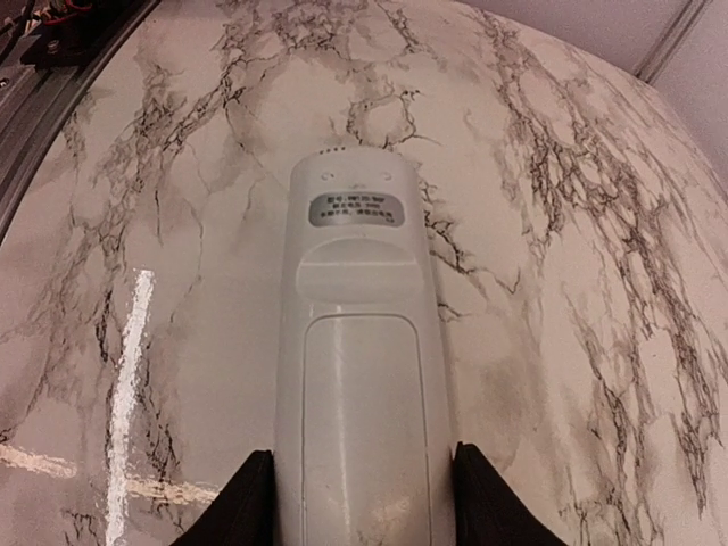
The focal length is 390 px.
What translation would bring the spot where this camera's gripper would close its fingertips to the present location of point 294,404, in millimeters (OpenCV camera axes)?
(-16, -20, -7)

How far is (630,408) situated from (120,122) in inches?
12.72

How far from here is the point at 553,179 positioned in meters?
0.240

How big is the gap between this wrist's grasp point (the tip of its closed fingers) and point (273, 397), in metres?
0.053

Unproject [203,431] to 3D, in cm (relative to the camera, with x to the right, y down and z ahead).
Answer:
(-5.4, 5.7, 12.4)

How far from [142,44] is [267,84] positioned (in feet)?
0.376

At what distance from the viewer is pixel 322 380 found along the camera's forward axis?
0.087m

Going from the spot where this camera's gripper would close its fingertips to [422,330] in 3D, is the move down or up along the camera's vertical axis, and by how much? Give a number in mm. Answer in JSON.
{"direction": "up", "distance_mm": 36}

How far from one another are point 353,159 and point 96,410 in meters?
0.129

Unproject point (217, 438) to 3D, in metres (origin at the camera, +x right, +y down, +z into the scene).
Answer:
(-0.048, 0.059, 0.124)

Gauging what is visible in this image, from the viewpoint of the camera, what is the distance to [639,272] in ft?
0.711

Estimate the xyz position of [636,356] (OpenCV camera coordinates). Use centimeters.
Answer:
(16.1, 4.9, 18.1)

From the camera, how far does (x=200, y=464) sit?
118mm

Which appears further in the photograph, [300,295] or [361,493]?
[300,295]

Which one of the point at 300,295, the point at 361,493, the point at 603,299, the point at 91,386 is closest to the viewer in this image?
the point at 361,493

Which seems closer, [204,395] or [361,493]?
[361,493]

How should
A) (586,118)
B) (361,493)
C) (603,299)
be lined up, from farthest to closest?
(586,118) → (603,299) → (361,493)

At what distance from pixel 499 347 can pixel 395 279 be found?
0.090 m

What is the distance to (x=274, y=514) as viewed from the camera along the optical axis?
0.255 feet

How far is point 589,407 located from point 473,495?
0.124 meters

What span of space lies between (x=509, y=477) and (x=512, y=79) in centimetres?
31.9

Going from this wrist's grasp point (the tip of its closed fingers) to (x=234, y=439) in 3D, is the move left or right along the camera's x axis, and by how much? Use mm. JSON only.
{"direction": "left", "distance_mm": 45}

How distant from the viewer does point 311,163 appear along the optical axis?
4.93 inches

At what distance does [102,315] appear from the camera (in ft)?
0.442

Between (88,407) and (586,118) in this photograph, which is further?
(586,118)

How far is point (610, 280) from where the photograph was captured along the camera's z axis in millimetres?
205

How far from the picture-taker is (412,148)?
8.65 inches
